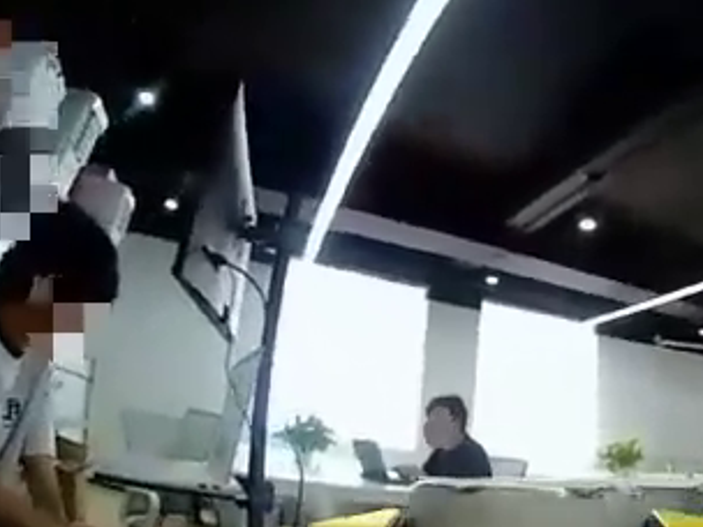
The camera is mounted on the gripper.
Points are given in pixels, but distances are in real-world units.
**Calculate the distance from the point at <681, 183> to the point at <269, 322>.**
3.12 m.

**The point at <146, 338> or the point at <551, 407>: which one is farther away from the camera?**
The point at <551, 407>.

**Am I right that the point at <278, 204> is closer to the camera than the point at <681, 183>, or not? Answer yes or no.**
No.

**Looking at this photo, what's the depth of the point at <269, 322>?**
0.95 m.

**Less than 6.9 m from the camera: is that where the point at <620, 329> is? Answer yes or no.**
Yes.

**How far is the point at <345, 132> from where the picture was taken?**
3.20 m.

**What's the 3D distance the point at <278, 204> to the point at <620, 329>?**
4.01 m.

